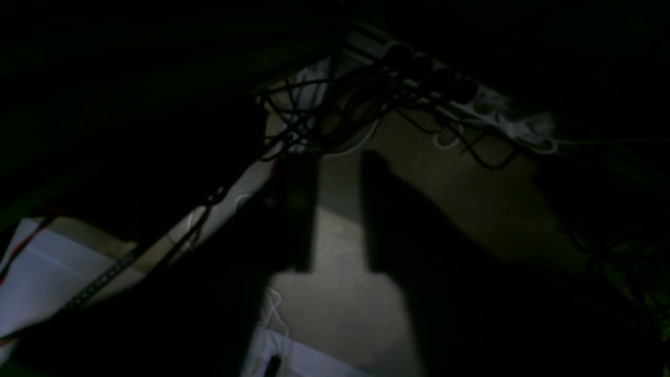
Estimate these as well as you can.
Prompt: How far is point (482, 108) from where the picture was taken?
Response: 51.7 cm

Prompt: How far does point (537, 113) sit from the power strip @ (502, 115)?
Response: 5.3 cm

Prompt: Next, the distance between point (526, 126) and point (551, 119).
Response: 4.2 cm

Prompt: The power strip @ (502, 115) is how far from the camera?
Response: 49.9 cm

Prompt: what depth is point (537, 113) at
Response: 48.3 cm

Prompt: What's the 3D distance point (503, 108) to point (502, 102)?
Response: 1.2 cm

